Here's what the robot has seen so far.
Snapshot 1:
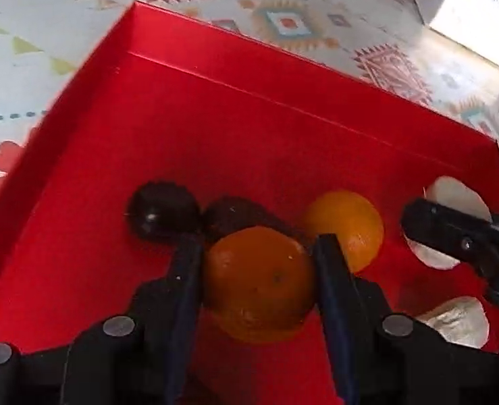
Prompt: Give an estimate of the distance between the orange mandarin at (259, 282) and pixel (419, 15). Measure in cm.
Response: 41.1 centimetres

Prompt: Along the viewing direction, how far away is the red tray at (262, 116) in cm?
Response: 22.0 centimetres

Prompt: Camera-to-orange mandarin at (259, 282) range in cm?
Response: 10.5 centimetres

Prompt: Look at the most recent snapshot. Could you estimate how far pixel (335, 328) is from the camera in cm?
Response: 8.6 centimetres

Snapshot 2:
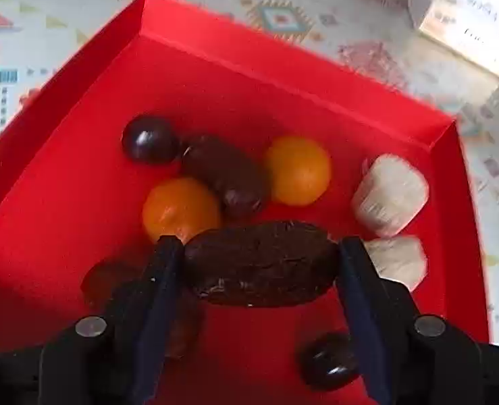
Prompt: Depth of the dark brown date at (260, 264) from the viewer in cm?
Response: 11.1 centimetres

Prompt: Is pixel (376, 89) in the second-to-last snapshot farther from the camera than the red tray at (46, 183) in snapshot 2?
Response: yes

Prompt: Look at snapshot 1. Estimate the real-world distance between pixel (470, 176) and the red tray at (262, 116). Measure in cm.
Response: 14.0 centimetres

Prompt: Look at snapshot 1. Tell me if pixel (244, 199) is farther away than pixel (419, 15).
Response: no

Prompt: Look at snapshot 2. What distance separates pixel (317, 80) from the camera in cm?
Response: 26.2 centimetres

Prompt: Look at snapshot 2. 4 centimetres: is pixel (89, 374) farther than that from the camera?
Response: yes

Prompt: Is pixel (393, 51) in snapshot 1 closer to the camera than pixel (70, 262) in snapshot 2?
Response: no

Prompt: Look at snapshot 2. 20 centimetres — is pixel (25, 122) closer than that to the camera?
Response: yes

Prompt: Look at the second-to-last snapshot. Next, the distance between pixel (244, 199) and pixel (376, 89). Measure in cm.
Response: 10.8 centimetres

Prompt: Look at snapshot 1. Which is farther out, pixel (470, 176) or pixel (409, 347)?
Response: pixel (470, 176)

